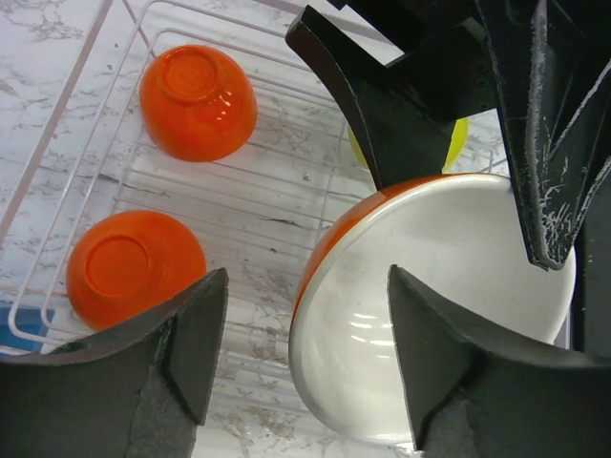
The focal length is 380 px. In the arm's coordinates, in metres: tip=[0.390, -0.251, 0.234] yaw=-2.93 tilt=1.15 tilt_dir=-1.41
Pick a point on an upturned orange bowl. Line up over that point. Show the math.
Upturned orange bowl: at (198, 100)
Where the gripper would land: (306, 277)
Offset right in the picture ≈ -0.076 m
Offset up in the picture ≈ 0.165 m
Picture right, in the arm's axes = (cos(yaw), sin(yaw)) = (cos(-2.93), sin(-2.93)) = (-0.978, -0.210)
Picture up, in the arm's axes = (-sin(yaw), cos(yaw)) = (0.210, -0.978)
Move = offset right · picture right + offset up · picture up = -0.076 · (-0.978, -0.210) + 0.165 · (0.210, -0.978) = (0.109, -0.145) m
New position = tip + move = (0.390, -0.251) + (0.109, -0.145) = (0.499, -0.396) m
Distance to move = √(0.109² + (-0.145)²) = 0.181 m
Lined up before the move (within 0.02 m)? 0.181 ≥ 0.02, so no
